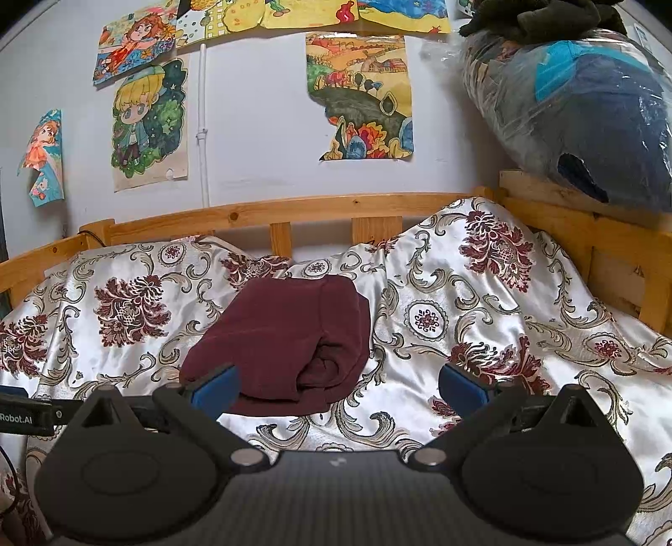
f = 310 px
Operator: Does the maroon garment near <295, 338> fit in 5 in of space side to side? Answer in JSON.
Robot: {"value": false}
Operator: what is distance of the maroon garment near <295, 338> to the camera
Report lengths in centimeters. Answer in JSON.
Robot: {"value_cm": 37.6}
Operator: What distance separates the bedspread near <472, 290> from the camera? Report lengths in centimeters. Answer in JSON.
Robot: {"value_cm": 45.2}
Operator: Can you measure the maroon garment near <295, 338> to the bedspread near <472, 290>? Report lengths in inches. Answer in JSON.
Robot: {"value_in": 10.9}
